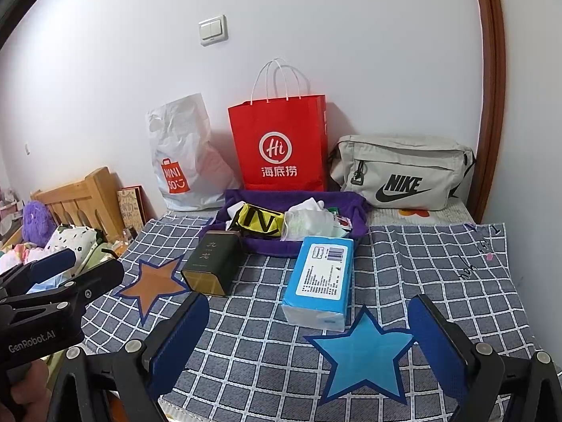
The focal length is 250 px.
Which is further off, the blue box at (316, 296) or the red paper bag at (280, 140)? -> Ranking the blue box at (316, 296) and the red paper bag at (280, 140) by depth, the farther comes out as the red paper bag.
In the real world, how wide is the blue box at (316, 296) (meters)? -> Measured across, the blue box at (316, 296) comes to 0.091 m.
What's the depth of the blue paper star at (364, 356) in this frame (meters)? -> The camera is separated from the blue paper star at (364, 356) by 0.301 m.
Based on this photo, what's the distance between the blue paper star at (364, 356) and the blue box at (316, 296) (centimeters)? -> Going straight from the blue paper star at (364, 356) to the blue box at (316, 296) covers 11.1 cm.
